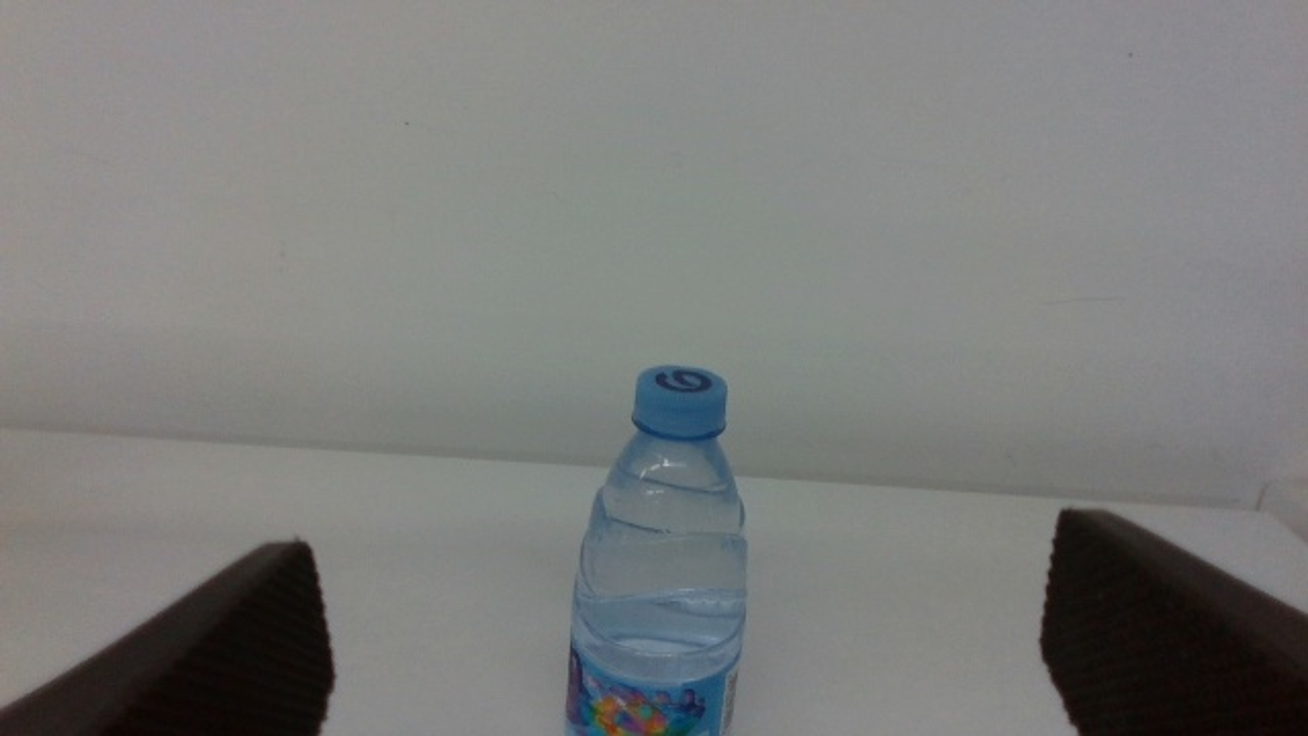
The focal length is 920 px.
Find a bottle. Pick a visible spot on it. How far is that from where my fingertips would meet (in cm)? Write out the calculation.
Where the fingertips would meet: at (697, 621), depth ≈ 11.9 cm
Bottle: at (661, 569), depth ≈ 34.9 cm
Ahead = object depth - fingertip depth = 34.9 - 11.9 = 23.0 cm
Right of the fingertips ≈ 0.1 cm
Down from the fingertips ≈ 4.3 cm
Distance = √(ahead² + right² + down²) = √(23.0² + 0.1² + 4.3²) = 23.4 cm
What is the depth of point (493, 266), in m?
0.623
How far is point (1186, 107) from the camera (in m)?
0.588
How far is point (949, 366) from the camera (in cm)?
65.2
